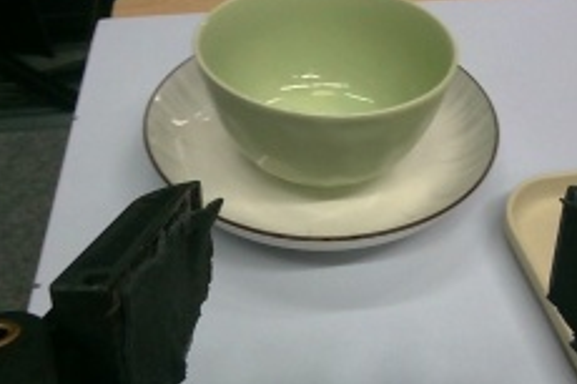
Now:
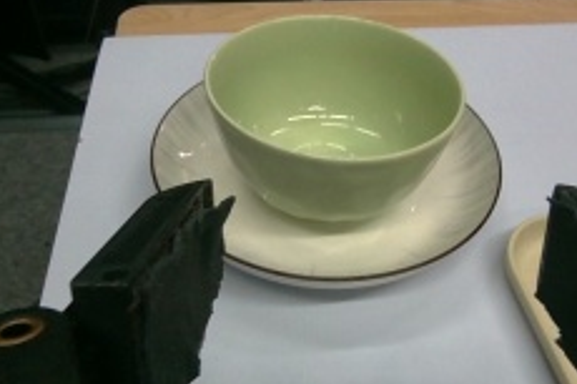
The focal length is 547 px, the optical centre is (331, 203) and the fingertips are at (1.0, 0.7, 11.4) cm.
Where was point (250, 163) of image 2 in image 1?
[243, 129]
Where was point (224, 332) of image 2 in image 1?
[224, 298]
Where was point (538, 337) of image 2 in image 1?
[548, 315]
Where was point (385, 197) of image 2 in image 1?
[380, 157]
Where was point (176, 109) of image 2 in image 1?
[170, 81]
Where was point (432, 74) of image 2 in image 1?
[424, 34]
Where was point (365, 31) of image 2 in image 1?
out of view
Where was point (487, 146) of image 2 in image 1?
[484, 109]
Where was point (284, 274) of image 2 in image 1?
[281, 236]
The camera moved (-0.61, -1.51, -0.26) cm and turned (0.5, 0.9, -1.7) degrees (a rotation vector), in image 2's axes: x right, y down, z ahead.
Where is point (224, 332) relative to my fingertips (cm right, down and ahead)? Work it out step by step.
Same point in image 1: (224, 298)
Lens distortion: small
With the camera's turn undone = (224, 298) rotated by (-0.5, -0.9, 1.7) degrees = (212, 300)
Disparity in y = 300 - 332 = -32 px
Pixels from centre = 300 - 203 = 97 px
Depth = (focal length · move down - pixels from centre · move ahead) / disparity = (547 · (-1.51) - 97 · (-0.26)) / (-32) = (-825.97 - (-25.22)) / (-32) = -800.75 / (-32) = 25.0 cm
Right of the camera = (x - centre x) · depth / focal length = (224 - 331) · 25.0 / 547 = -4.9 cm
Down from the camera = (y - centre y) · depth / focal length = (332 - 203) · 25.0 / 547 = 5.9 cm
From the fingertips = (right, down, depth) - fingertips = (-4.9, 5.9, 25.0) - (1.0, 0.7, 11.4) = (-5.9, 5.2, 13.6) cm
If I closed now, would that point be between the fingertips? no
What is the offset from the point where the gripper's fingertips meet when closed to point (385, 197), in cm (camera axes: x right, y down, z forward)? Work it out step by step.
Same point in image 1: (380, 157)
Lens distortion: small
With the camera's turn undone = (380, 157) rotated by (-0.5, -0.9, 1.7) degrees = (373, 163)
Disparity in y = 163 - 197 = -34 px
Pixels from centre = 163 - 203 = -40 px
Depth = (focal length · move down - pixels from centre · move ahead) / disparity = (547 · (-1.51) - (-40) · (-0.26)) / (-34) = (-825.97 - 10.4) / (-34) = -836.37 / (-34) = 24.6 cm
Right of the camera = (x - centre x) · depth / focal length = (385 - 331) · 24.6 / 547 = 2.4 cm
Down from the camera = (y - centre y) · depth / focal length = (197 - 203) · 24.6 / 547 = -0.3 cm
From the fingertips = (right, down, depth) - fingertips = (2.4, -0.3, 24.6) - (1.0, 0.7, 11.4) = (1.4, -1.0, 13.2) cm
If I closed now, would that point be between the fingertips? no
